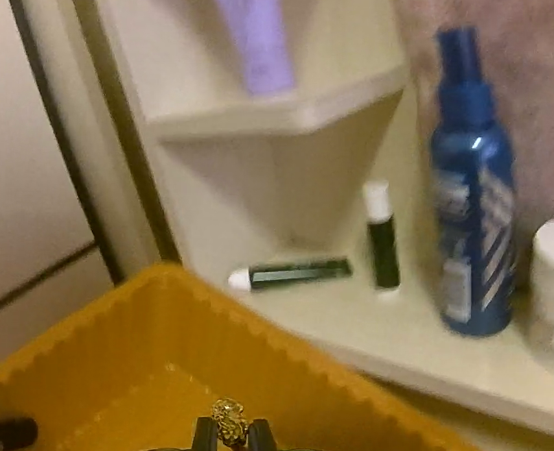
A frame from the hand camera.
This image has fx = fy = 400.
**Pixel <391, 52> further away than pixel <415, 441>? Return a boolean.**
True

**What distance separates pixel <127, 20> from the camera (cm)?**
About 23 centimeters.

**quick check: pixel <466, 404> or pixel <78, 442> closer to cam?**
Pixel <466, 404>.

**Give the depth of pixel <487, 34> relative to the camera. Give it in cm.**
About 16 centimeters.

